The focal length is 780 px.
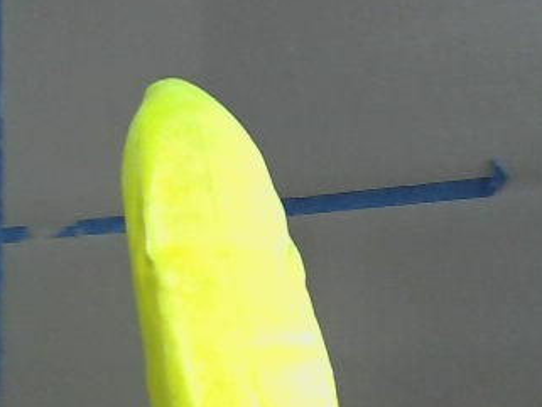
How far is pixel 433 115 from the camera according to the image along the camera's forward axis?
1.391 ft

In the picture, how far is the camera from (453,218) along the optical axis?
1.345 feet

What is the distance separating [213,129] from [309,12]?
0.322 m

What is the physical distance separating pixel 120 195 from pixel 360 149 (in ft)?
0.483

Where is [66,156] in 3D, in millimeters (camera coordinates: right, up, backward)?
(-129, 30, -489)

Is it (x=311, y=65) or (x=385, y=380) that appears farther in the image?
(x=311, y=65)

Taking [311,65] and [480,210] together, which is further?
[311,65]

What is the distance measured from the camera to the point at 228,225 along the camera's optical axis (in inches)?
5.48

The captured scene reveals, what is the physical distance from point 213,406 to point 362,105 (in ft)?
1.086

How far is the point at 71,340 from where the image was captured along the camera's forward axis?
46.4 centimetres

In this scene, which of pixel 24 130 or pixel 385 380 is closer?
pixel 385 380

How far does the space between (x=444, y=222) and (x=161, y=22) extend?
0.693 ft

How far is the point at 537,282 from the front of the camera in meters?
0.391

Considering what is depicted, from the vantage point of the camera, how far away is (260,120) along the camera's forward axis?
454 mm

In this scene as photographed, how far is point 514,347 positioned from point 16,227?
0.306 metres

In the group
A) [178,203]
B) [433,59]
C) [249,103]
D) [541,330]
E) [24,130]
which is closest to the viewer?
[178,203]

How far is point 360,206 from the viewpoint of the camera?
1.398 feet

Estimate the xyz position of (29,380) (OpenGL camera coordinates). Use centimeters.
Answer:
(-14.9, -10.9, -46.7)

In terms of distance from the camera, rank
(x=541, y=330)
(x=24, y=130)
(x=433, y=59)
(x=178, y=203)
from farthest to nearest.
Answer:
1. (x=24, y=130)
2. (x=433, y=59)
3. (x=541, y=330)
4. (x=178, y=203)

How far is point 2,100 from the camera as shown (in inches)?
20.20

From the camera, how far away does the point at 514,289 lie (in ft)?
1.294

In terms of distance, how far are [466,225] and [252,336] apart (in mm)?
297

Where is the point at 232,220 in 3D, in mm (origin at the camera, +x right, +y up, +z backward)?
(-7, -3, -140)
